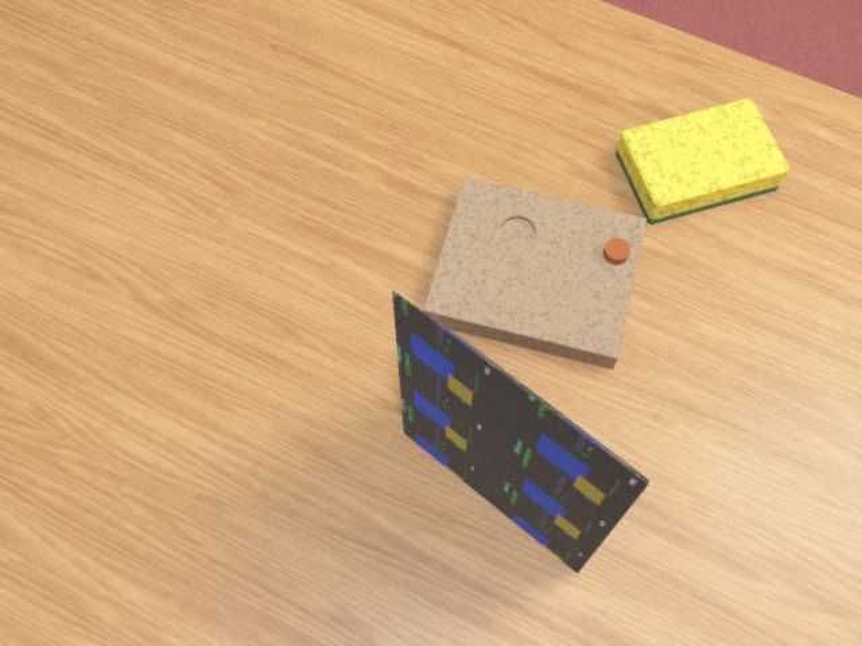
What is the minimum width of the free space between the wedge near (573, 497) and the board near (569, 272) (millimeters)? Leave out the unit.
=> 9
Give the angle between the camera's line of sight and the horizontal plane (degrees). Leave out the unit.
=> 65
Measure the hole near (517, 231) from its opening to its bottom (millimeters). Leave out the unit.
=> 3
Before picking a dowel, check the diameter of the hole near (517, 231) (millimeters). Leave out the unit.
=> 25
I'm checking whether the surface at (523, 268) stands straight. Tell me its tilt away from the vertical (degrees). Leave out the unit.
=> 90
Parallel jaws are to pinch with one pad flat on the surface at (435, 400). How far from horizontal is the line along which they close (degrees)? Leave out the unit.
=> 0
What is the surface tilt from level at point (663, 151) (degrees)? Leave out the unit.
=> 0
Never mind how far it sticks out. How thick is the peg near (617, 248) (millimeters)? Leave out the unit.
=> 17
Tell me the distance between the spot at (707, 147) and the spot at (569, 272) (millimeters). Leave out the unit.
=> 139
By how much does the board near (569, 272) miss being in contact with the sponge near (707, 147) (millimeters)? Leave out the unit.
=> 8
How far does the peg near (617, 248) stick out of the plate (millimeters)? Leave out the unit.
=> 8
